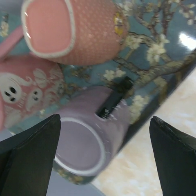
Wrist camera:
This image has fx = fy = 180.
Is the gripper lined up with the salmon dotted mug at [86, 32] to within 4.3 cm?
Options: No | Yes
No
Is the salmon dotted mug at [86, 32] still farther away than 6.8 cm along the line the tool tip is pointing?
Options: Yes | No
No
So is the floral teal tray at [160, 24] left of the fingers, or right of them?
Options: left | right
right
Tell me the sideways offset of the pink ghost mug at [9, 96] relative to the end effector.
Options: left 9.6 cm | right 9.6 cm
left 9.6 cm
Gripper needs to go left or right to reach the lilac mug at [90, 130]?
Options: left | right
left
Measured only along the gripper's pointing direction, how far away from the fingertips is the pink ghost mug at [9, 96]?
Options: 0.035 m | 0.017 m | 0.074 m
0.035 m
